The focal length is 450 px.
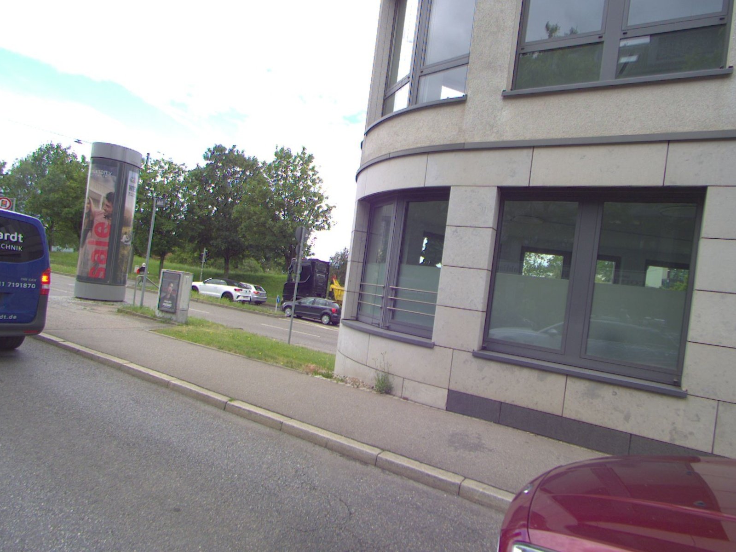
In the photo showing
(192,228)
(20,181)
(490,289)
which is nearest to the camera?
(490,289)

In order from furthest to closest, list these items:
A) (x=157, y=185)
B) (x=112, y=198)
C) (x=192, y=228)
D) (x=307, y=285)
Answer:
(x=192, y=228), (x=157, y=185), (x=307, y=285), (x=112, y=198)

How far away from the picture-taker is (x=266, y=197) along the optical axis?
32435 mm

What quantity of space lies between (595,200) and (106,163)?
14.4m

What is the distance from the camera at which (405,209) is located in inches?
264

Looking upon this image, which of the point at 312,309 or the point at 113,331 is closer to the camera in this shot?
the point at 113,331

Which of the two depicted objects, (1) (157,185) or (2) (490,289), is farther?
(1) (157,185)

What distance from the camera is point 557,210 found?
7.27m

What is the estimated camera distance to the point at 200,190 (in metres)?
40.8

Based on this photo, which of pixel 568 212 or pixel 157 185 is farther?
pixel 157 185

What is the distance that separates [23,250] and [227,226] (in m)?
35.9

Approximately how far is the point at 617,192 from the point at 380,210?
3.80m

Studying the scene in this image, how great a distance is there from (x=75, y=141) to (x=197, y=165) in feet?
30.5

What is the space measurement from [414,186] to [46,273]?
5071mm

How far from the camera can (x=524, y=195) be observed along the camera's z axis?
557 cm

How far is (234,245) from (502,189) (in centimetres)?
4137

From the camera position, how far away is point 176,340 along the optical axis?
27.7 ft

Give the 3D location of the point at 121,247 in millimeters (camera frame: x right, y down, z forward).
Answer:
(-7956, -871, 14737)

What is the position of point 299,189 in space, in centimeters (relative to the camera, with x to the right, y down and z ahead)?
(-481, -587, 3225)

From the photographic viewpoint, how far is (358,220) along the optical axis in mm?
7735

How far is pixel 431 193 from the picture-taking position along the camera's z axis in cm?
636

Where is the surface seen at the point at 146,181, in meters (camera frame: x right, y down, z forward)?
(-17.75, -7.31, 36.81)

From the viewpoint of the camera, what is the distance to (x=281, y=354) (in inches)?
369
